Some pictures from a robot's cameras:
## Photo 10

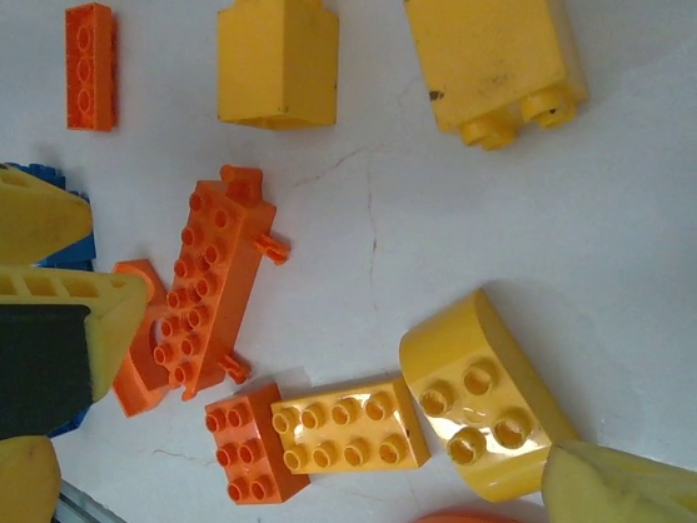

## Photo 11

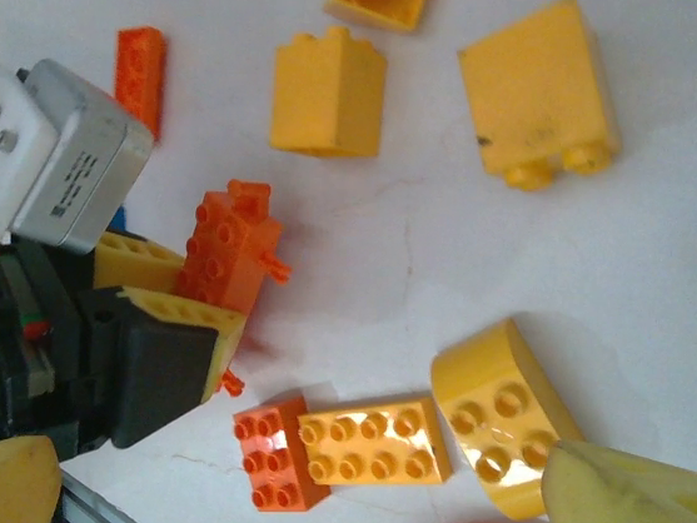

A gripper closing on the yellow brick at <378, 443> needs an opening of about 32mm.
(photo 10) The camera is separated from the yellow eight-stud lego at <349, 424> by 189mm.
